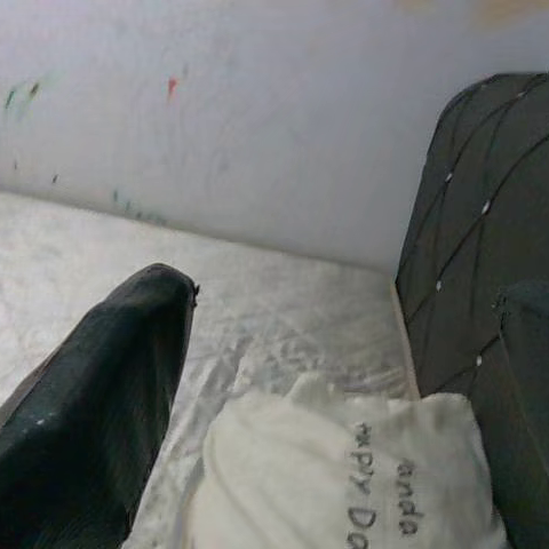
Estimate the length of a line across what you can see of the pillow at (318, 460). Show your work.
Actual size ≈ 30.1 cm
Edge pixels: (204, 460), (486, 460)
Size in pixels = 486 − 204 = 282 px
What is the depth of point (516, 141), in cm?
63.7
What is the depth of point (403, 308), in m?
1.089
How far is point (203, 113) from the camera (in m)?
1.222
